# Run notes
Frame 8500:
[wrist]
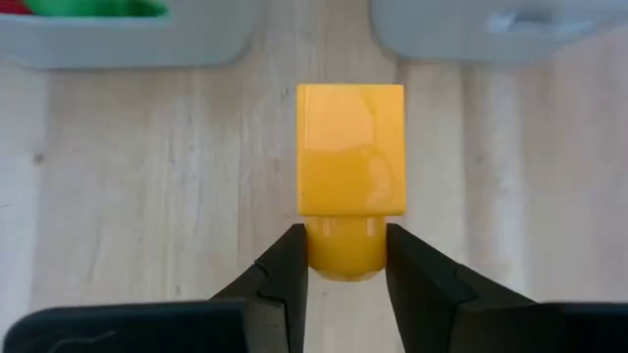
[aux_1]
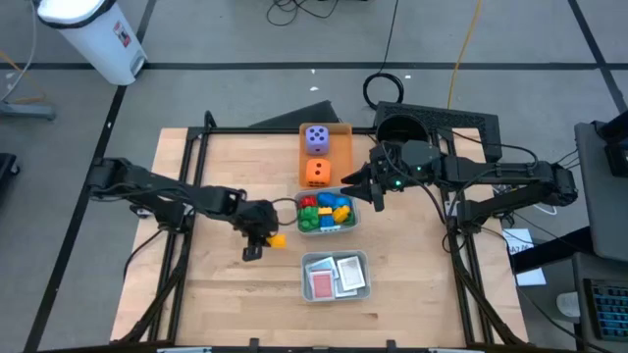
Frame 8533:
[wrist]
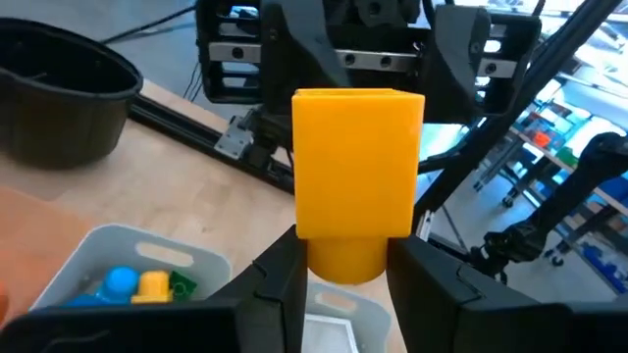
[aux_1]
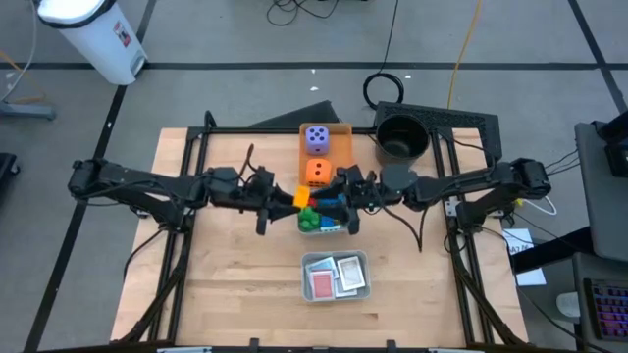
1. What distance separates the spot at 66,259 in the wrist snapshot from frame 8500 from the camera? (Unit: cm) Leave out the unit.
14.7
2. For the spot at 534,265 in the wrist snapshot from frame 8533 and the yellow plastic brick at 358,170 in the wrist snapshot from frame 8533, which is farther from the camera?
spot at 534,265 in the wrist snapshot from frame 8533
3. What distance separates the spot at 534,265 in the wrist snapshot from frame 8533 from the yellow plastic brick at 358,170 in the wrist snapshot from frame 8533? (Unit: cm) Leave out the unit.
415.1
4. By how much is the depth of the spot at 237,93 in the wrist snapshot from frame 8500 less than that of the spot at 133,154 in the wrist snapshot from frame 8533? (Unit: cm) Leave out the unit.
34.6
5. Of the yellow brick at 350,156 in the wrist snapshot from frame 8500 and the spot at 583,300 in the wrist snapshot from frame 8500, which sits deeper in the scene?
spot at 583,300 in the wrist snapshot from frame 8500
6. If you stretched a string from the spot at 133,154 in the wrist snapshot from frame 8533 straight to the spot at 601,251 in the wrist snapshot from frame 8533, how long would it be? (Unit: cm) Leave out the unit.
425.0
